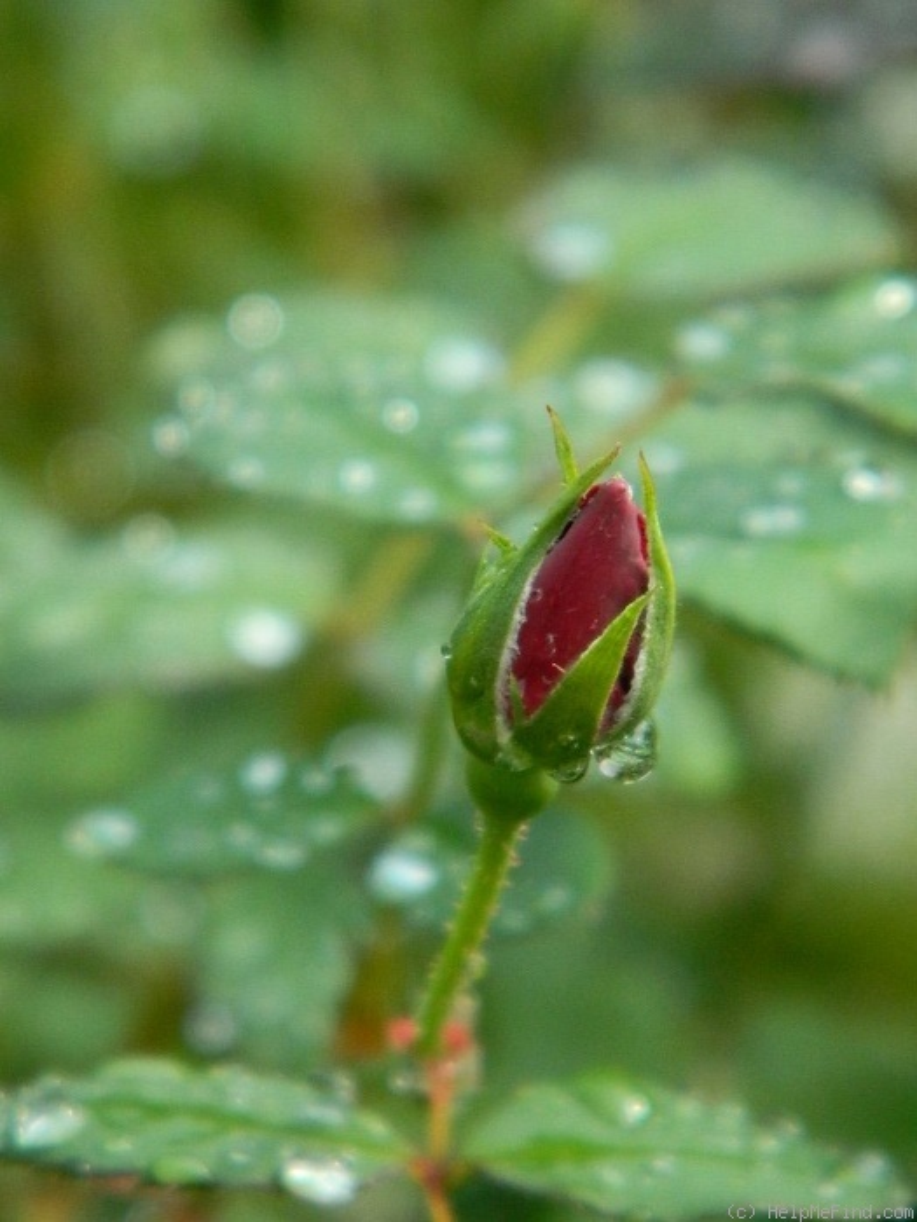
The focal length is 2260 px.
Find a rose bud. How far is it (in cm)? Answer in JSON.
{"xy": [566, 632], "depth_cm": 12.7}
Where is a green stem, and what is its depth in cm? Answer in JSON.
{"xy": [481, 889], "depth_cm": 14.0}
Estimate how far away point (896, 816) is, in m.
0.264
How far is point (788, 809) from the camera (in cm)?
26.0
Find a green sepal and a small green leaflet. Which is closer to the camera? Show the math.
Green sepal: at (498, 625), depth ≈ 12.7 cm
Small green leaflet: at (372, 407), depth ≈ 18.4 cm
Compare the depths: 12.7 < 18.4
Closer to the camera: green sepal
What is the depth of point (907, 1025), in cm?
22.9
